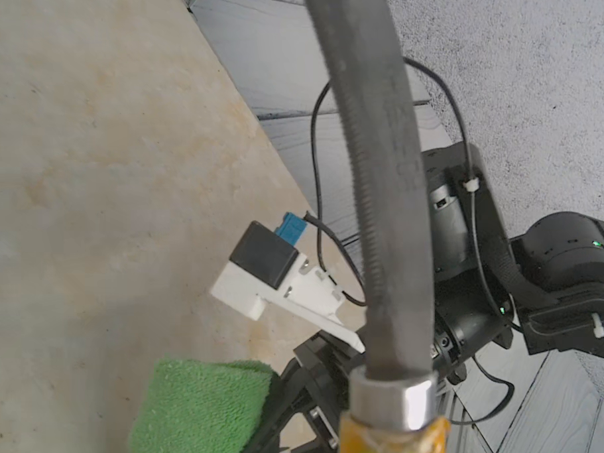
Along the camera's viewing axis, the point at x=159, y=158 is 472 millimeters out.
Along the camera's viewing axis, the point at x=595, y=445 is 618 millimeters out.
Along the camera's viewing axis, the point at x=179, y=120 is 531 millimeters out.
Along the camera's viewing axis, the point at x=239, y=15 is 688 millimeters out.
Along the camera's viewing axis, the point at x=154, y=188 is 444 millimeters out.
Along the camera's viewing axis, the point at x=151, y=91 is 520 millimeters out.
